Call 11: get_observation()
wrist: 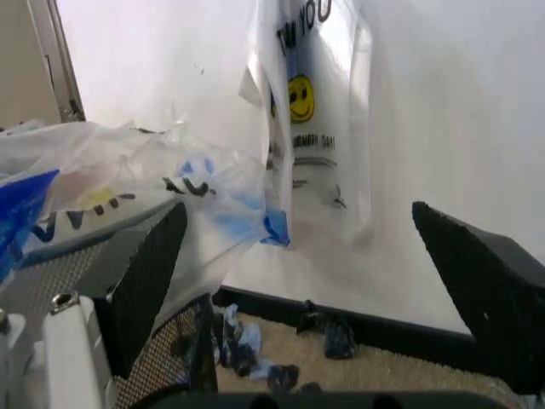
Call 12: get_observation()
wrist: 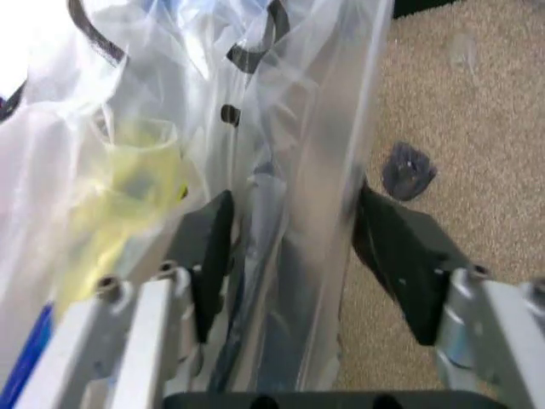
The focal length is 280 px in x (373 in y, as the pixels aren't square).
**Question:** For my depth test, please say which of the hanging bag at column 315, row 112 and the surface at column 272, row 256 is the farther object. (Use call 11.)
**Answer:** surface at column 272, row 256

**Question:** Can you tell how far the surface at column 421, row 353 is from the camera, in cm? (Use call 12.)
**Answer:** 30.0

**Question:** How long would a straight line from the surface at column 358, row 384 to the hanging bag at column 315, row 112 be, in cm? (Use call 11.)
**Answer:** 36.0

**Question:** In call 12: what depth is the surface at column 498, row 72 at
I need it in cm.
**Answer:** 36.8

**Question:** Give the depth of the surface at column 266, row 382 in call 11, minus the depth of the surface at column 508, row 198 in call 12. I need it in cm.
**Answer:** 20.2

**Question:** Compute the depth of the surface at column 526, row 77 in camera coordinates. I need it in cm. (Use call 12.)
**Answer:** 35.5

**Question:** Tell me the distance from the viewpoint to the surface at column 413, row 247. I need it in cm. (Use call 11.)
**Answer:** 46.3

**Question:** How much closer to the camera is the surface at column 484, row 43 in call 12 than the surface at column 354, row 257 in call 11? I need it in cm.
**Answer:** 13.5

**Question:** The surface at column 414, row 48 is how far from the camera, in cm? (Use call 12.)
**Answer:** 42.2

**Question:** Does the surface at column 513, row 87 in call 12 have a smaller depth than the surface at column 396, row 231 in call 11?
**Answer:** Yes.

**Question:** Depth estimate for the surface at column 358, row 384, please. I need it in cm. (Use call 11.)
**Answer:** 48.0

